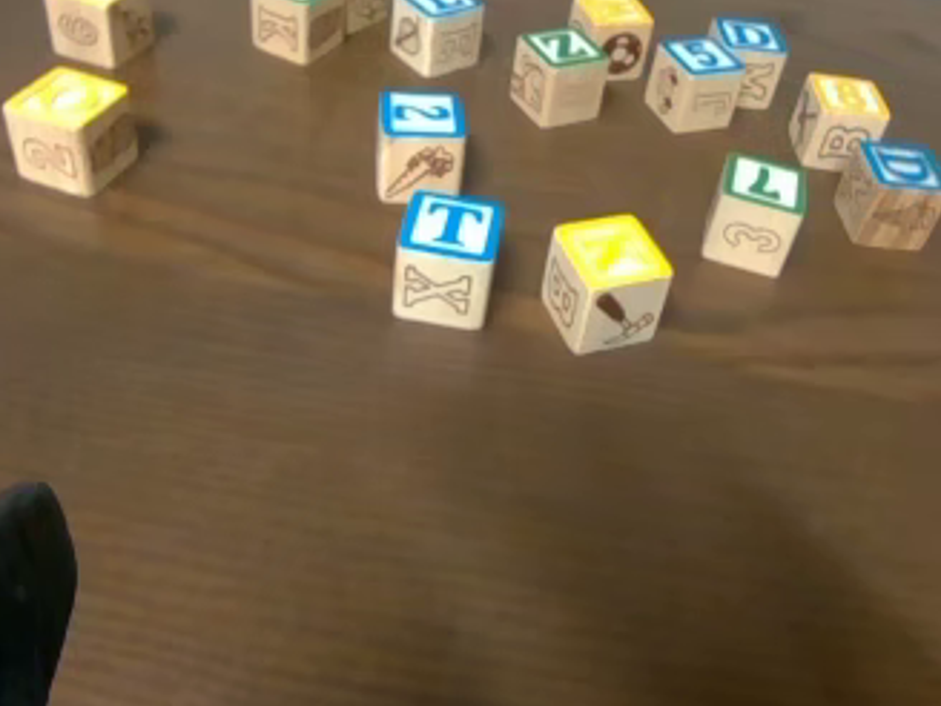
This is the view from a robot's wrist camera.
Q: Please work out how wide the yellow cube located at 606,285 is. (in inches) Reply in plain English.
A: 1.7 in, roughly.
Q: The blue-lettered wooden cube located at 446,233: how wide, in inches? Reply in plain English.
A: Roughly 1.2 in.
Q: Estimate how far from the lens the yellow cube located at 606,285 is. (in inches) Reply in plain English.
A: It's about 11.0 in away.
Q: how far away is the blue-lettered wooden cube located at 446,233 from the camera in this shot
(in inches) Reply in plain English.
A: I'd say 11.2 in.
